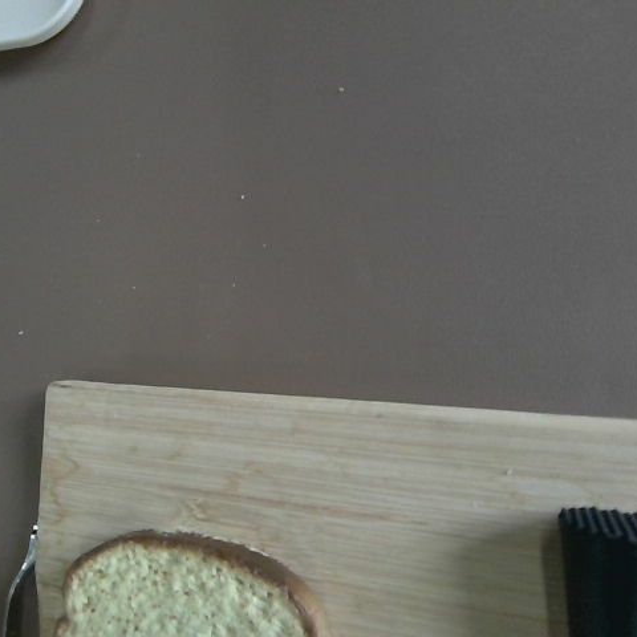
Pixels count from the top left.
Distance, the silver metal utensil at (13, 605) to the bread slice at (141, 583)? 89 mm.
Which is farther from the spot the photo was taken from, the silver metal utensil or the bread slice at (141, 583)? The silver metal utensil.
